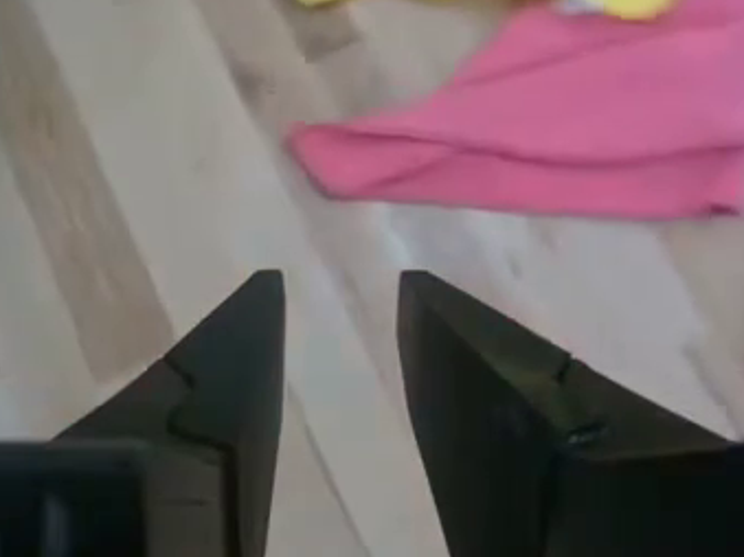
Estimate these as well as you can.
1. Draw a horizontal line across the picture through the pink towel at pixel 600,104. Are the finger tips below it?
Yes.
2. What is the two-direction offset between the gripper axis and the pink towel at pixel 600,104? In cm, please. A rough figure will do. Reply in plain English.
To center the pink towel at pixel 600,104 on the tool axis, the gripper moves 17 centimetres to the right and 5 centimetres down.
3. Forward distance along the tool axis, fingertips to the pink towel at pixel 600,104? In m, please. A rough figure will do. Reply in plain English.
Along the gripper's pointing direction, the pink towel at pixel 600,104 lies ahead of the fingertips by 0.29 metres.
